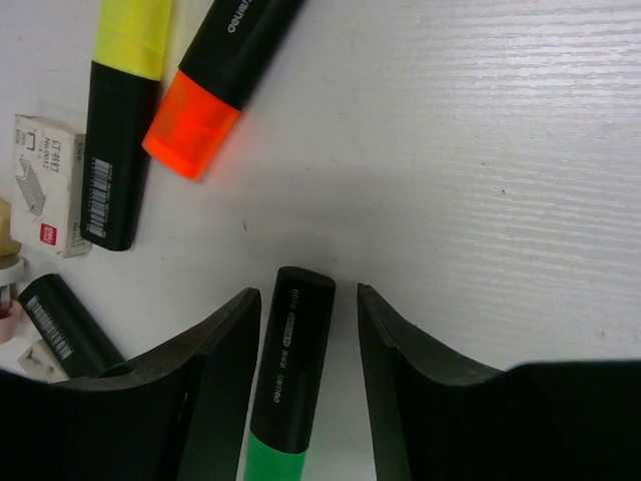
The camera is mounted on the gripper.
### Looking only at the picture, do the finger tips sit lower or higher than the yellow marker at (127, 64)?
lower

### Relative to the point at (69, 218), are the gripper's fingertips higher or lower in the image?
lower

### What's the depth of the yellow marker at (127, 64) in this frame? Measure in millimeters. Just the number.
142

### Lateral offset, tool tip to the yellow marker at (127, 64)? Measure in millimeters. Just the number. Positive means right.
-65

